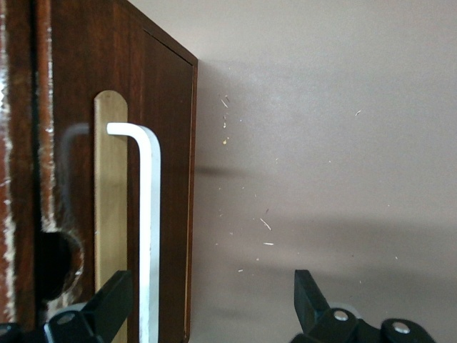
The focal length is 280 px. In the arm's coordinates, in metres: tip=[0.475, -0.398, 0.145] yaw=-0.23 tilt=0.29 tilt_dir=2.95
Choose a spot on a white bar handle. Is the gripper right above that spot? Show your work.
White bar handle: at (145, 137)
Spot straight below the gripper: (260, 216)
Offset right in the picture: about -0.041 m
Offset up in the picture: about 0.085 m
Picture right, in the arm's axes = (cos(yaw), sin(yaw)) = (cos(-0.23), sin(-0.23)) = (0.974, -0.228)
Picture up, in the arm's axes = (-sin(yaw), cos(yaw)) = (0.228, 0.974)
Move = offset right * picture right + offset up * picture up = -0.041 * (0.974, -0.228) + 0.085 * (0.228, 0.974) = (-0.021, 0.092) m
New position = tip + move = (0.475, -0.398) + (-0.021, 0.092) = (0.454, -0.306) m
Length of the move = sqrt((-0.021)^2 + 0.092^2) = 0.094 m
Lined up (within 0.02 m)? 0.094 >= 0.02, so no
